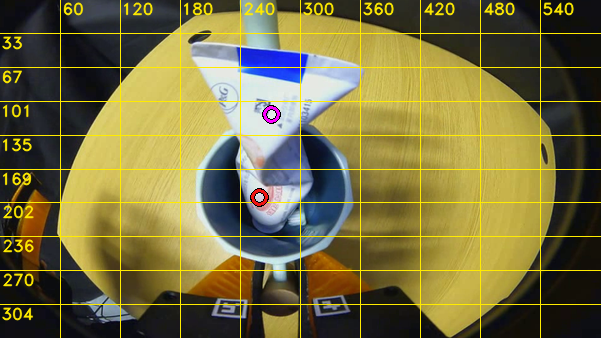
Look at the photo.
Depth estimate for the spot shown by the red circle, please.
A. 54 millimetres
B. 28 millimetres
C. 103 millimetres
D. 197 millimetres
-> C. 103 millimetres
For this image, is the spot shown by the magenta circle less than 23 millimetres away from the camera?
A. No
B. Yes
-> A. No
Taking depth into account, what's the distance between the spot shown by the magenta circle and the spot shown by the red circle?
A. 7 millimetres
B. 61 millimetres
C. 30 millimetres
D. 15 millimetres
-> B. 61 millimetres
